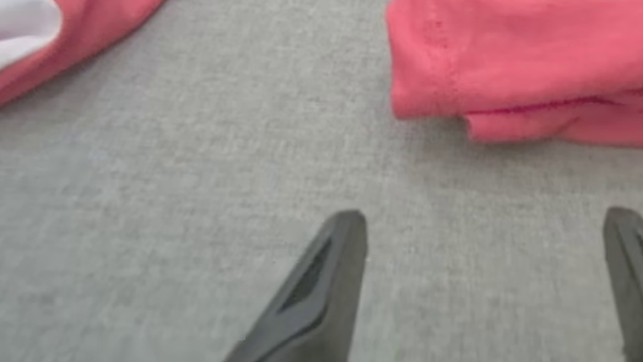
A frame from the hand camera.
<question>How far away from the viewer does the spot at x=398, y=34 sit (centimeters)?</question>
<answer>16.4 centimeters</answer>
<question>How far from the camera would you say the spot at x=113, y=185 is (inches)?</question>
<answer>6.6 inches</answer>
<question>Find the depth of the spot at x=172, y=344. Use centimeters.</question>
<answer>13.7 centimeters</answer>
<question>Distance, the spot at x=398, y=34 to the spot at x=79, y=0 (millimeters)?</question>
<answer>93 millimeters</answer>
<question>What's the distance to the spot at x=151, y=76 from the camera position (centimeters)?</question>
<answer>20.0 centimeters</answer>
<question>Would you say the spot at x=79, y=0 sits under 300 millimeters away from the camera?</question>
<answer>Yes</answer>
